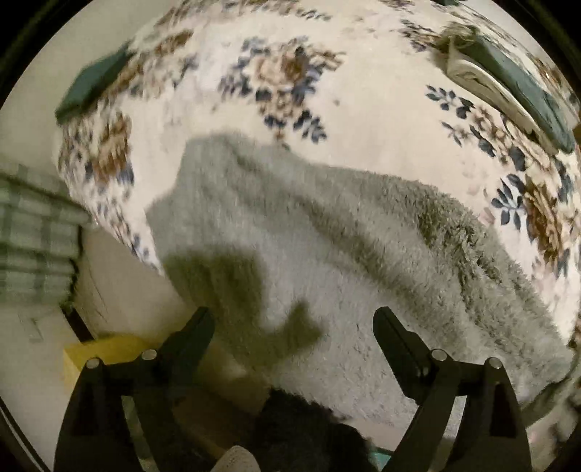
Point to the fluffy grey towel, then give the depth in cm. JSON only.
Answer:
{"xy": [327, 254], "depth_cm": 22.1}

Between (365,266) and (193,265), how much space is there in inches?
7.02

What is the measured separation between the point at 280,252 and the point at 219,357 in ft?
2.041

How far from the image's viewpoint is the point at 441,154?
0.730 feet

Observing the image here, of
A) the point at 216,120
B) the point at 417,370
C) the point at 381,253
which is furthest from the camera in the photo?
the point at 216,120

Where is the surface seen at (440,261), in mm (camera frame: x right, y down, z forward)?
(143, 14, 189)

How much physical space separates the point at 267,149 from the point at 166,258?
17.2cm

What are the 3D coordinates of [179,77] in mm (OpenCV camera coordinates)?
(-209, -305, 276)

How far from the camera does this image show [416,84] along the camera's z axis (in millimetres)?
236

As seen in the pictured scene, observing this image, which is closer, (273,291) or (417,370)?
(417,370)

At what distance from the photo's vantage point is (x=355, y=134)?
9.22 inches

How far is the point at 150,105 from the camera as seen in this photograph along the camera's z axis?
0.914 ft

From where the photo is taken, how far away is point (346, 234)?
0.683 ft

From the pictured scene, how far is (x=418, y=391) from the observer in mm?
64

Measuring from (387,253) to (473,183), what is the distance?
16.6 cm

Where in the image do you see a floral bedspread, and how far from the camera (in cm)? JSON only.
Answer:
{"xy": [363, 109], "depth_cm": 23.7}

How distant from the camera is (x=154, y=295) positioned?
737 mm

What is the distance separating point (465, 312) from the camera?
0.194 m

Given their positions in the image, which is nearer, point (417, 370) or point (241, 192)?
point (417, 370)
